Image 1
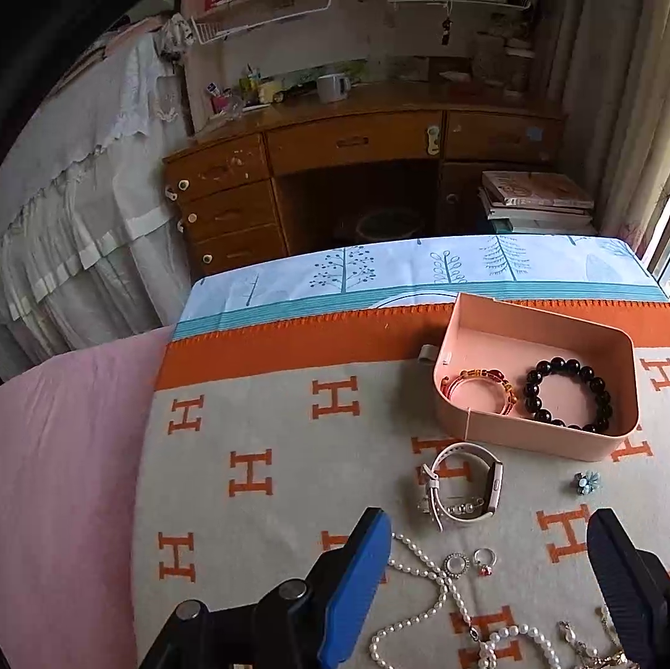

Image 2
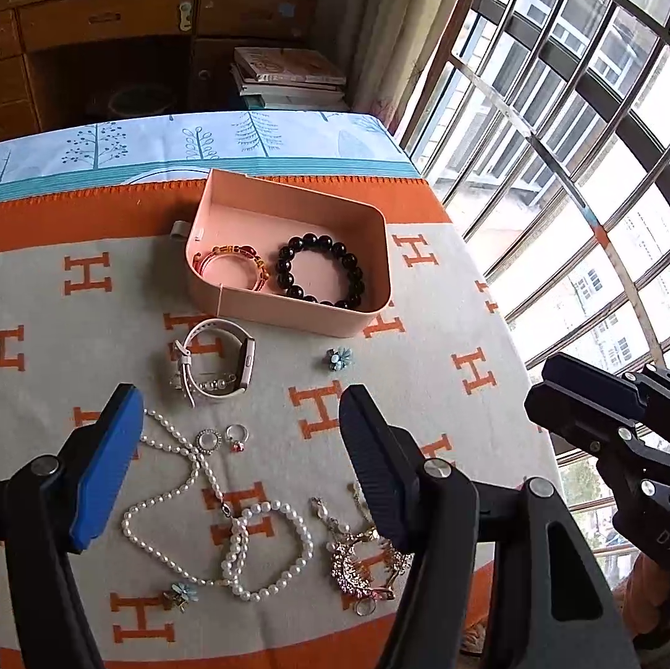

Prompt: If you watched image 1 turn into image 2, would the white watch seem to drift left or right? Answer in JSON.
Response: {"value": "left"}

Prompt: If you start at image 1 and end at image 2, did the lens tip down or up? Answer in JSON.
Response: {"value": "down"}

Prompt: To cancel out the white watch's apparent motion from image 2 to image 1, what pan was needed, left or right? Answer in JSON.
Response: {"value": "right"}

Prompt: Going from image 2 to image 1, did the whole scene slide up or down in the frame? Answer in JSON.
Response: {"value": "down"}

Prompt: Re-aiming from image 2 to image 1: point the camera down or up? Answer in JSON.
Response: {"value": "up"}

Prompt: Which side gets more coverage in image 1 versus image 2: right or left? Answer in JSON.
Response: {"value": "left"}

